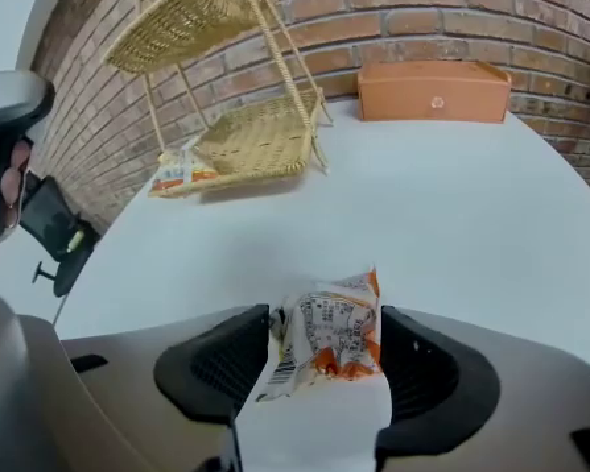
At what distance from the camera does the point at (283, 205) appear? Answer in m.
about 0.223 m
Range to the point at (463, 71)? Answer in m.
about 0.185 m
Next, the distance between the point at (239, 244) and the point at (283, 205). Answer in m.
about 0.065 m
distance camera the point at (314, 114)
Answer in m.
about 0.231 m
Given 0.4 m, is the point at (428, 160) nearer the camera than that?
yes
